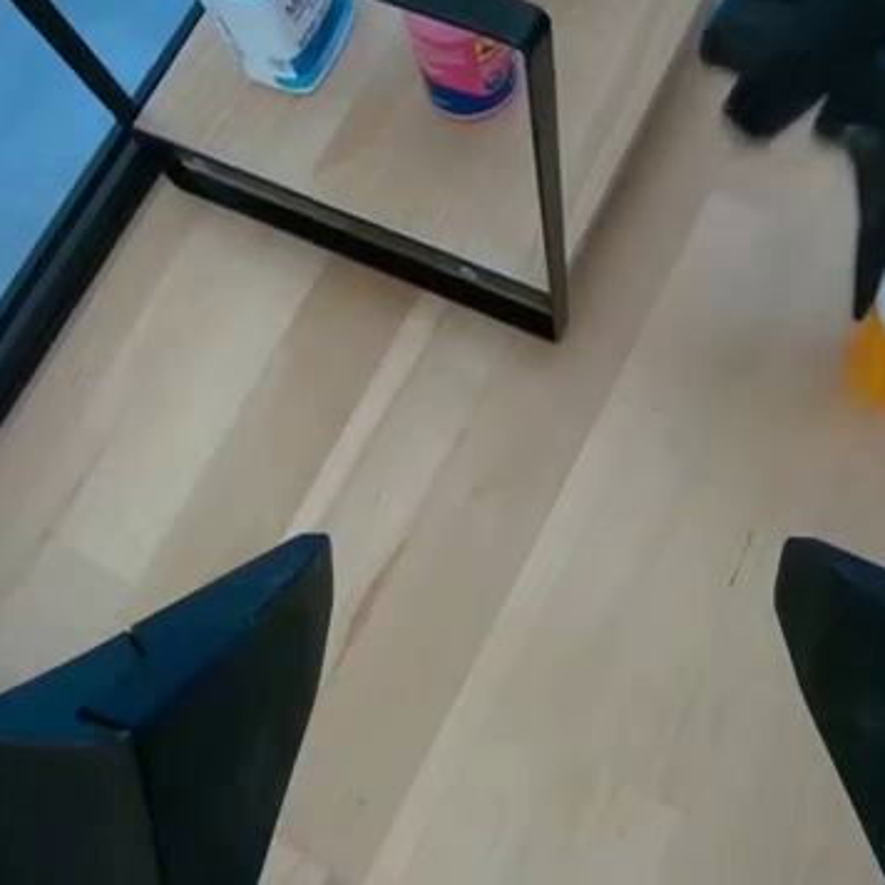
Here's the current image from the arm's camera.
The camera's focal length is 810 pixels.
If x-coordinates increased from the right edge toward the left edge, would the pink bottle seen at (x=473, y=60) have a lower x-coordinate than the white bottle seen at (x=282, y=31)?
yes
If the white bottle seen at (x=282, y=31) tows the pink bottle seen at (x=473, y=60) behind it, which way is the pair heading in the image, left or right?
left
